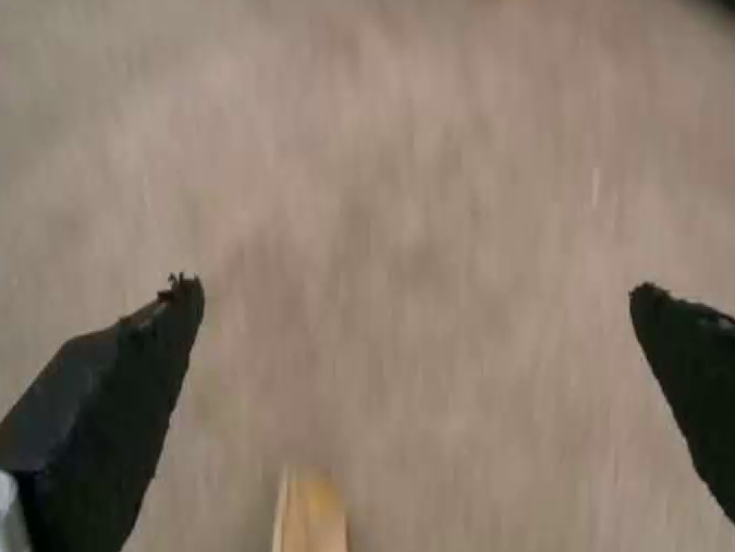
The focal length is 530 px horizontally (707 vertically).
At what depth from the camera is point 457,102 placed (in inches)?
22.55

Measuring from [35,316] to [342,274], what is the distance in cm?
22.6

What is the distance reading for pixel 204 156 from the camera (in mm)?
478

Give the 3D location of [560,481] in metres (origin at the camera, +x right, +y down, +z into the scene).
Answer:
(0.143, 0.114, 0.384)

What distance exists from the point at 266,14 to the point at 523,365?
15.56 inches

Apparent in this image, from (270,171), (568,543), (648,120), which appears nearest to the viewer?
(568,543)

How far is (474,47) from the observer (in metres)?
0.63

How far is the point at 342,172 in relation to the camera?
496mm

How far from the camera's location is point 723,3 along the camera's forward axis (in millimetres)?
788

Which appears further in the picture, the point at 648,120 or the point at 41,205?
the point at 648,120

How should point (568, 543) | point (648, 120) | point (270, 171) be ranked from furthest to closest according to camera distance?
1. point (648, 120)
2. point (270, 171)
3. point (568, 543)

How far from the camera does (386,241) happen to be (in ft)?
1.53

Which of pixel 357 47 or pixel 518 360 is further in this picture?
pixel 357 47

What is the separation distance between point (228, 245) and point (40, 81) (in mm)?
222

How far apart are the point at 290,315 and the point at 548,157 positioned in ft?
1.01

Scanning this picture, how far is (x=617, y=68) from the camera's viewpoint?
25.87 inches

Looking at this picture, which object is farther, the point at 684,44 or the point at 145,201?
the point at 684,44

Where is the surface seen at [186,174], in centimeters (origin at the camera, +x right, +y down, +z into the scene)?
(-15.6, -6.6, 46.4)

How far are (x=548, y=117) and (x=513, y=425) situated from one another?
30.1 cm

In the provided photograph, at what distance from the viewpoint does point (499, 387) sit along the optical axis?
0.41 metres

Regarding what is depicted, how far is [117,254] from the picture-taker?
0.41 metres

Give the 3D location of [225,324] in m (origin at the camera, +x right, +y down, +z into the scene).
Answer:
(-0.106, 0.028, 0.401)

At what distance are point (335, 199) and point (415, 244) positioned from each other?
7.7cm
